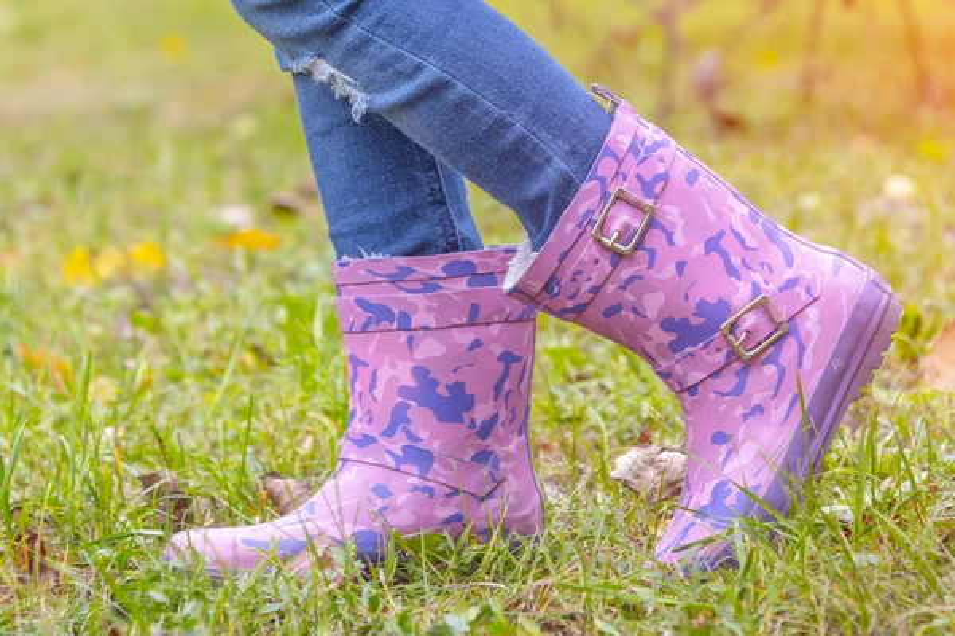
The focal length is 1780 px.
[request] Determine whether the metal buckle @ (616,234) is wider than 0.6 inches.
[reply] yes
[request] Estimate the real-world distance between the boot sole @ (828,404) and the pink camouflage rubber boot @ (715,325). No need to be exact.
[reply] 4 inches
[request] How much length does the pink camouflage rubber boot @ (715,325) have? No need to be exact.
[reply] Looks like 11 inches.
[request] How far into the scene is the pink camouflage rubber boot @ (715,325), counting from the camera? No need to be exact.
[reply] Depth: 44 inches.
